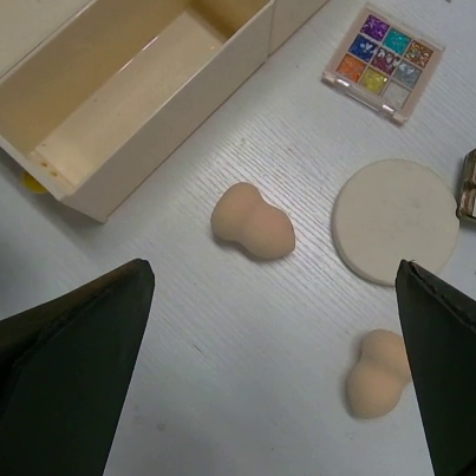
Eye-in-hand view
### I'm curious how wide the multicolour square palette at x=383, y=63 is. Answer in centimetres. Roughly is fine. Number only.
7

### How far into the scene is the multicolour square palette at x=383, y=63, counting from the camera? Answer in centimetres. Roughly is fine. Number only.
35

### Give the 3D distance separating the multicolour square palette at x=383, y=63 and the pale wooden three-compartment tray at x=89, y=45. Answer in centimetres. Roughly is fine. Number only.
20

